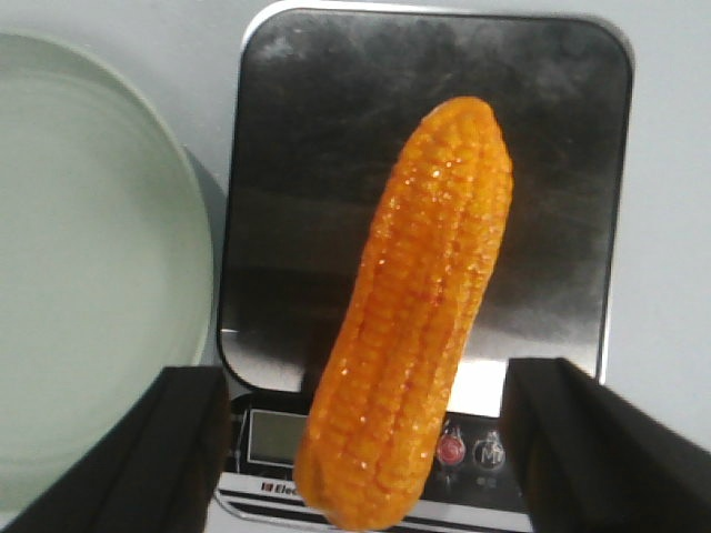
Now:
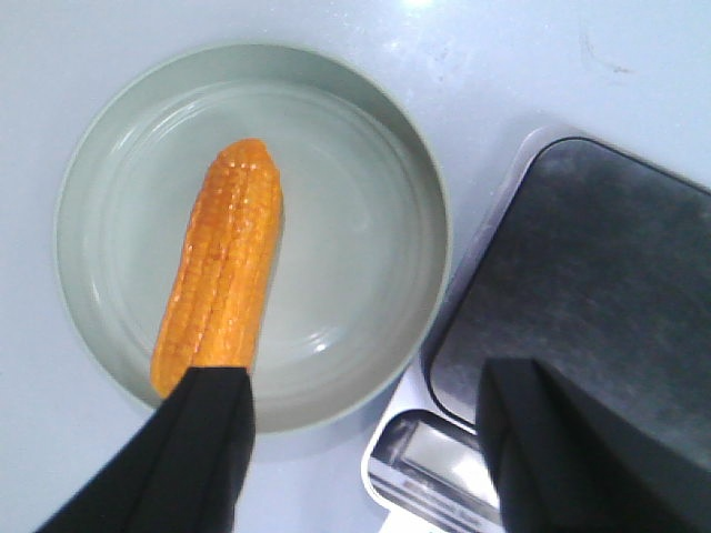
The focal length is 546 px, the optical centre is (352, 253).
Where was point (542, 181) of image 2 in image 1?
[261, 77]
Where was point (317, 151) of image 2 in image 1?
[43, 147]
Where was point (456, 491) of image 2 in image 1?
hidden
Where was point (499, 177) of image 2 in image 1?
hidden
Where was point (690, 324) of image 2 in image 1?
hidden
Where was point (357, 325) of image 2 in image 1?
[158, 325]
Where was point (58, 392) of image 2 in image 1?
out of view
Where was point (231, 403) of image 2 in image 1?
on the gripper
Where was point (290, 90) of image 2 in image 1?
out of view
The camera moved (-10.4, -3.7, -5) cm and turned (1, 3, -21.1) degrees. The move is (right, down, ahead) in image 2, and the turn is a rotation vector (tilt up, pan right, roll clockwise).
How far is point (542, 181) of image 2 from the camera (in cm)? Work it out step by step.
Same point in image 1: (261, 77)
Lens distortion: small
Corrected for the turn = (261, 77) rotated by (-1, -3, 21.1) degrees = (301, 60)
Parallax in x = 301 - 542 = -241 px
Pixels from centre = 301 - 352 = -51 px
Depth = (focal length * move right - pixels from centre * move ahead) / parallax = (546 * (-10.4) - (-51) * (-5)) / (-241) = (-5678.4 - 255) / (-241) = -5933.4 / (-241) = 24.6 cm
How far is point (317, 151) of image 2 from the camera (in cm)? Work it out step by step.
Same point in image 1: (43, 147)
Lens distortion: small
Corrected for the turn = (43, 147) rotated by (-1, -3, 21.1) degrees = (66, 42)
Parallax in x = 66 - 317 = -251 px
Pixels from centre = 66 - 352 = -286 px
Depth = (focal length * move right - pixels from centre * move ahead) / parallax = (546 * (-10.4) - (-286) * (-5)) / (-251) = (-5678.4 - 1430) / (-251) = -7108.4 / (-251) = 28.3 cm
